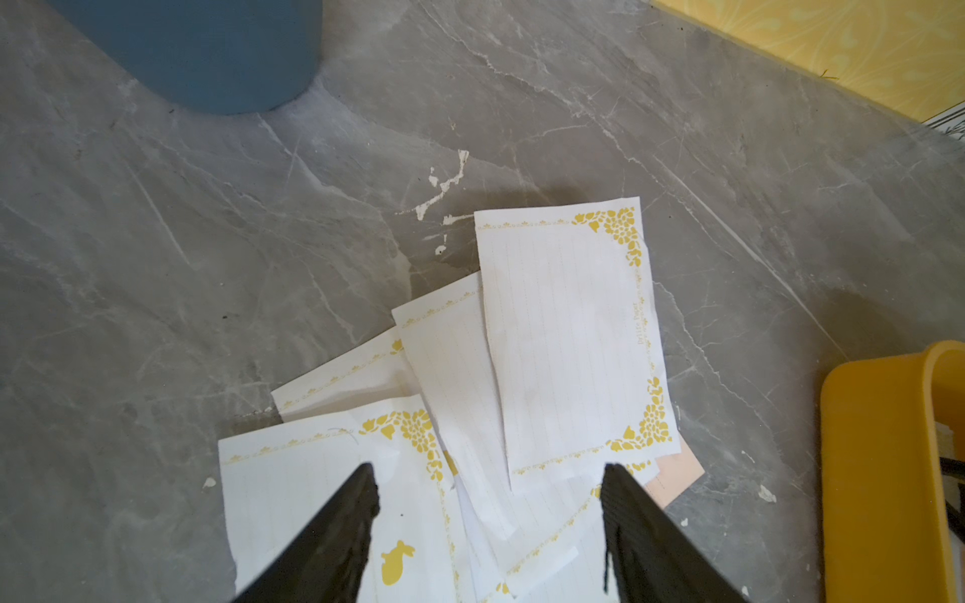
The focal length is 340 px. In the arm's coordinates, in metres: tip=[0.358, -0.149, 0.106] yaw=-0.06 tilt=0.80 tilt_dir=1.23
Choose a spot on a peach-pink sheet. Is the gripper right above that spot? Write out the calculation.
Peach-pink sheet: pixel (679, 478)
Going straight down, the gripper lands at: (441, 445)
Error right in the image ~ 0.142 m
Error up in the image ~ -0.022 m
Image right, in the arm's axes = (cos(yaw), sin(yaw)) = (cos(-0.06), sin(-0.06)) = (0.998, -0.060)
Image up, in the arm's axes = (-sin(yaw), cos(yaw)) = (0.060, 0.998)
Move = error right * image right + error up * image up = 0.142 * (0.998, -0.060) + (-0.022) * (0.060, 0.998) = (0.140, -0.030) m
Target = tip + move = (0.358, -0.149) + (0.140, -0.030) = (0.498, -0.179) m
Length of the move = sqrt(0.140**2 + (-0.030)**2) = 0.143 m
Lined up (within 0.02 m)? 0.143 >= 0.02, so no
